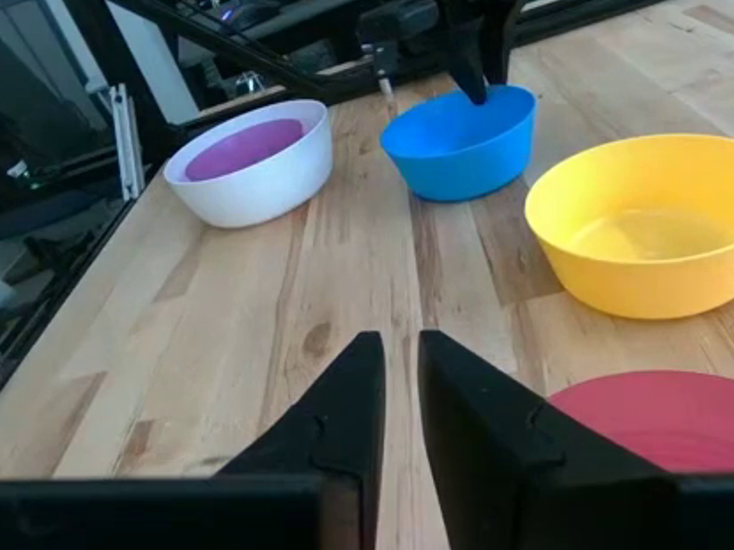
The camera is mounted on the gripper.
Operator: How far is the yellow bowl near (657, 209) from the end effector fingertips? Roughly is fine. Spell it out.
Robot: twenty-nine centimetres
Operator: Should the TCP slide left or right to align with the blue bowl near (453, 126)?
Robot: right
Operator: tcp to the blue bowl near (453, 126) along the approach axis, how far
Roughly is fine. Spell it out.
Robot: forty centimetres
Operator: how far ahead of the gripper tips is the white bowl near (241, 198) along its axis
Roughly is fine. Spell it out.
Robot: thirty-eight centimetres
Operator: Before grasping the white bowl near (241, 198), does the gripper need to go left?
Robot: yes
